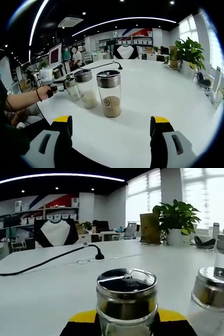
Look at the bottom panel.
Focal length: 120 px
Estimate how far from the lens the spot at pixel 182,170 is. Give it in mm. Roughly 2035 millimeters.
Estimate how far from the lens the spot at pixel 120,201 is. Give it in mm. Roughly 4549 millimeters.
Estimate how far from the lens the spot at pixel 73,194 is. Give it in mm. Roughly 4777 millimeters.
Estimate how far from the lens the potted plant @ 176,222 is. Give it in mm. Roughly 797 millimeters.
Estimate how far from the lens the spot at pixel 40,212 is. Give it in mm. Roughly 4201 millimeters.
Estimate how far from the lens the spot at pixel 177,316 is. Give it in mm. Roughly 79 millimeters.
